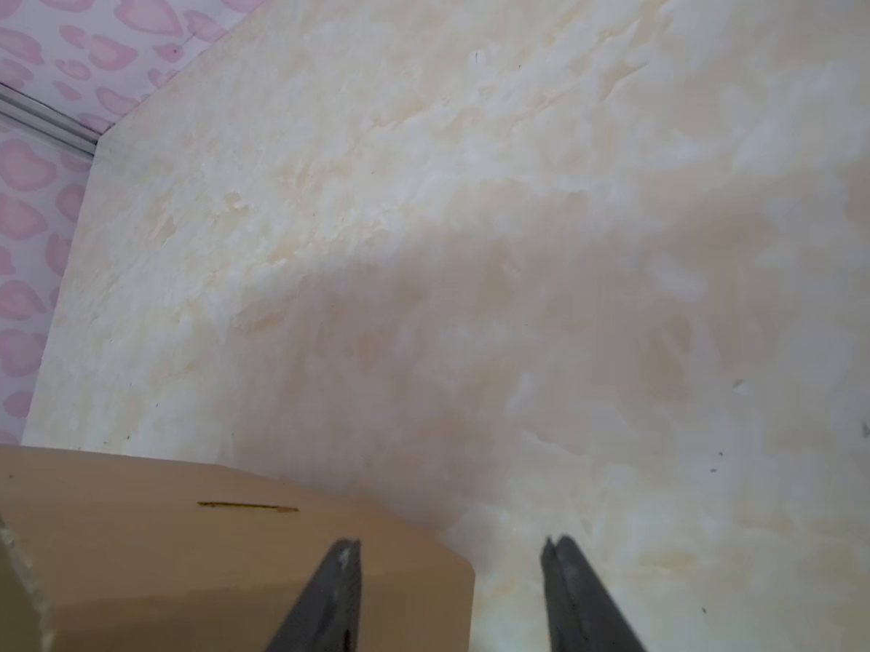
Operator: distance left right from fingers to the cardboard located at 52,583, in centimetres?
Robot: Left: 7.7 cm
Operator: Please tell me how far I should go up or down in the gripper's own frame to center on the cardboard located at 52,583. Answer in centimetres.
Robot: Down: 0.4 cm
